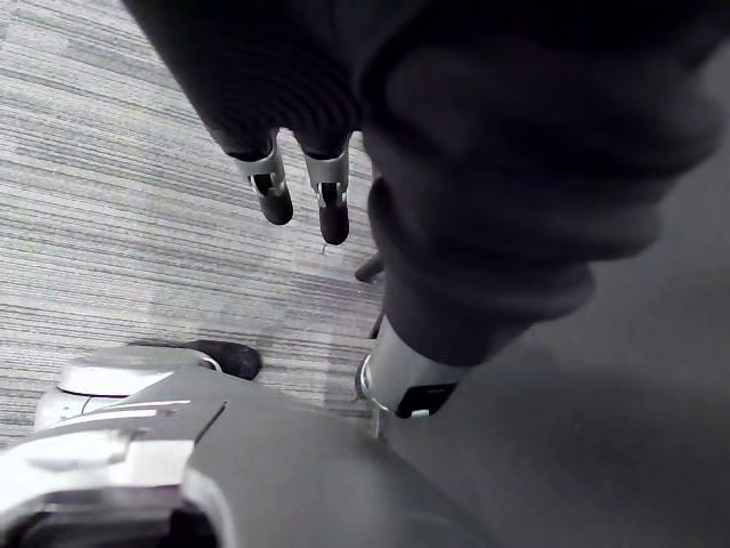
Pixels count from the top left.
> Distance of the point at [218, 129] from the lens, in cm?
Roughly 8.9 cm from the viewpoint.
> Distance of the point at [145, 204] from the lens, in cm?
Roughly 51.4 cm from the viewpoint.
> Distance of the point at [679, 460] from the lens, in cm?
Roughly 14.1 cm from the viewpoint.
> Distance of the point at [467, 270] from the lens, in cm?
Roughly 7.3 cm from the viewpoint.
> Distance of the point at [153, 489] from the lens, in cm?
Roughly 8.5 cm from the viewpoint.
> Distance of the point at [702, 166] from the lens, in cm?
Roughly 14.7 cm from the viewpoint.
